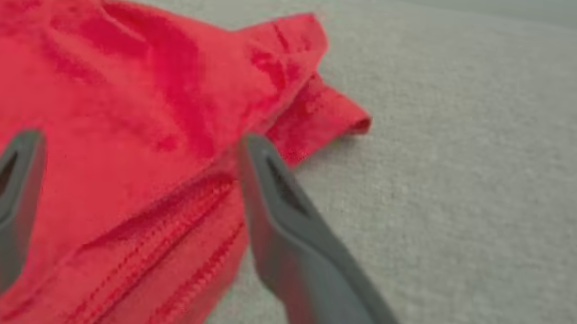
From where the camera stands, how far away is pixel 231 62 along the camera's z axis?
0.175 metres

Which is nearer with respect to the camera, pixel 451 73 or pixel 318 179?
pixel 318 179

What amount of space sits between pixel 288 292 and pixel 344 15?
23.2 cm

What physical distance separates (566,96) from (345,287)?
220 mm

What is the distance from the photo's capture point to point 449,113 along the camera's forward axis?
233mm

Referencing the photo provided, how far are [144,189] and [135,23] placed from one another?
74 millimetres

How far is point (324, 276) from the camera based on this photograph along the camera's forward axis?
0.265 feet

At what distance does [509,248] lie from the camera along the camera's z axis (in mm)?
187

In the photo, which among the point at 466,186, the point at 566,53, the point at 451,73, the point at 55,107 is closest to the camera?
the point at 55,107

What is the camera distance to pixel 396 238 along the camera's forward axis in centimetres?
18.0

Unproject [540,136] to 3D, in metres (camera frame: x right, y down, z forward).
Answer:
(0.100, -0.012, 0.233)

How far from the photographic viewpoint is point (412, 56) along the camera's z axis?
0.264 m

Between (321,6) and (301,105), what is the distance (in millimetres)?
133

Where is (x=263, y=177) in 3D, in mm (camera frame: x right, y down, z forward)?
(-5, 3, 96)

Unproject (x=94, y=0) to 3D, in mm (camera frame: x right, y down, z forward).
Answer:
(-71, -60, 167)

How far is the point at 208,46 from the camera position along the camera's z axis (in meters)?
0.176

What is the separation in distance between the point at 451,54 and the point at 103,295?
0.220m

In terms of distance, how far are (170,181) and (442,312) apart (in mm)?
89

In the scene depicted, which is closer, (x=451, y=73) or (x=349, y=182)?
(x=349, y=182)

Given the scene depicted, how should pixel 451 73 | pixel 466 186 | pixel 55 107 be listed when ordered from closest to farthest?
pixel 55 107
pixel 466 186
pixel 451 73

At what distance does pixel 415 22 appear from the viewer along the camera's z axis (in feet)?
0.977

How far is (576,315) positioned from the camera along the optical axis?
175 mm

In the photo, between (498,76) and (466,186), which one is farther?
(498,76)
